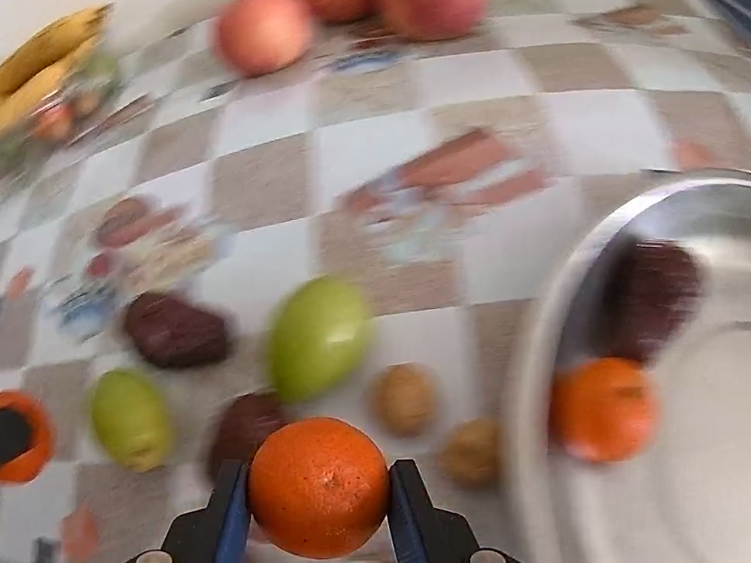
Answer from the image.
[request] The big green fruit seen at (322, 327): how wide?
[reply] 1.7 in
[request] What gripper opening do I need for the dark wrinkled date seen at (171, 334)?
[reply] 1.3 in
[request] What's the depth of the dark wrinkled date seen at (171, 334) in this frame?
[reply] 8.0 in
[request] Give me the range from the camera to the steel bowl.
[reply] 5.0 in
